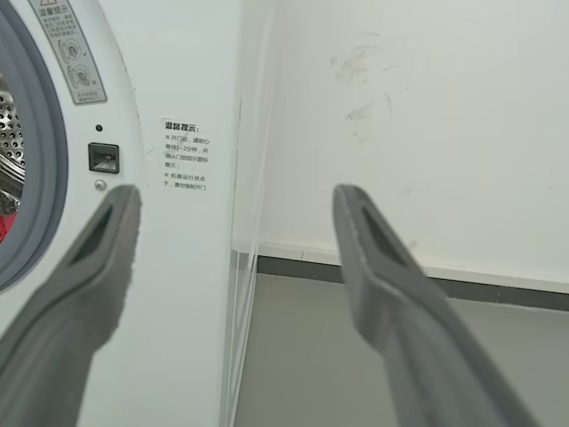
Need the farther of the spot at (150, 96) and the spot at (563, 292) from the camera.
[A] the spot at (150, 96)
[B] the spot at (563, 292)

B

Need the farther of the spot at (405, 96) and the spot at (384, 289) from the camera.
[A] the spot at (405, 96)
[B] the spot at (384, 289)

A

Need the farther of the spot at (144, 113) and the spot at (387, 126) from the camera.
[A] the spot at (144, 113)
[B] the spot at (387, 126)

B

